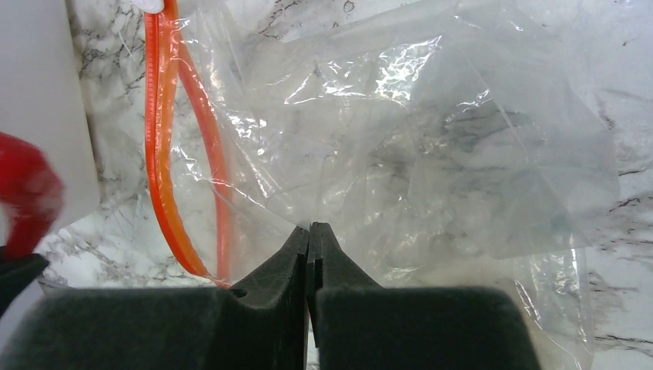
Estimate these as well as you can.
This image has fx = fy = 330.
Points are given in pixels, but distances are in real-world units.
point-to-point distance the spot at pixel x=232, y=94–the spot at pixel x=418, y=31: 12.5 centimetres
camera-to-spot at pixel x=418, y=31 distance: 15.3 centimetres
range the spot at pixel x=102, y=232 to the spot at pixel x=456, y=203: 43.7 centimetres
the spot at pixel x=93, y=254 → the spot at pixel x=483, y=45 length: 53.6 centimetres
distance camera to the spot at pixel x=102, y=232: 42.2 centimetres
